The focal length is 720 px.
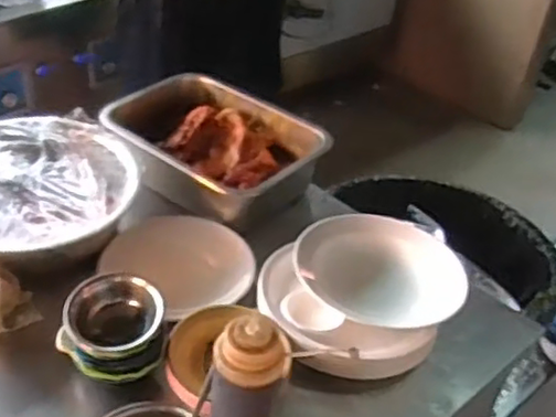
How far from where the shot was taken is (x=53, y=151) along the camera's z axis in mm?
1210

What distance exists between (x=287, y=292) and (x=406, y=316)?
0.165m

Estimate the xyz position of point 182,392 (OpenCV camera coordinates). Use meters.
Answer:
(-0.123, 0.238, 0.921)

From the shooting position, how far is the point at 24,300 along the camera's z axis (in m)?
0.956

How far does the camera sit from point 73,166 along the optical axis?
1184mm

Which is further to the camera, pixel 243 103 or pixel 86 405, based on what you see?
pixel 243 103

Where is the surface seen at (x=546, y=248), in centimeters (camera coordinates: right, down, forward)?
(59.1, 9.1, 168.2)

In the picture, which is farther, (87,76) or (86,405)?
(87,76)

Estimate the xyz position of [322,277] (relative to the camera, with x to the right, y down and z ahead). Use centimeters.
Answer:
(6.3, 10.0, 105.2)

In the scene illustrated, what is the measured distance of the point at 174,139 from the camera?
1312 mm

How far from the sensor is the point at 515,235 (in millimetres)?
1765

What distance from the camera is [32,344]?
966 mm

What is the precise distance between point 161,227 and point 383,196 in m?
0.746

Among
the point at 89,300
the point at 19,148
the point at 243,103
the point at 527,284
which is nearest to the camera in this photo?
the point at 89,300

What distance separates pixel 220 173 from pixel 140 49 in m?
0.681

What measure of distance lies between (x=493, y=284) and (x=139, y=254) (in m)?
0.950

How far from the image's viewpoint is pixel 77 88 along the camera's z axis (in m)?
2.208

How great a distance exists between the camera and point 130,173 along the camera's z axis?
115.3 cm

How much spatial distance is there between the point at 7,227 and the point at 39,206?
0.270 feet

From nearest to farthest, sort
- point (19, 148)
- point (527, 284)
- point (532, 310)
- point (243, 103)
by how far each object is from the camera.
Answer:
point (19, 148), point (243, 103), point (532, 310), point (527, 284)

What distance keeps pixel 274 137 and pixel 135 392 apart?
598mm

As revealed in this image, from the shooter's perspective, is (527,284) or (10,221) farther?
(527,284)

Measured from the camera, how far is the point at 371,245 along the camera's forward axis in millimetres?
1097
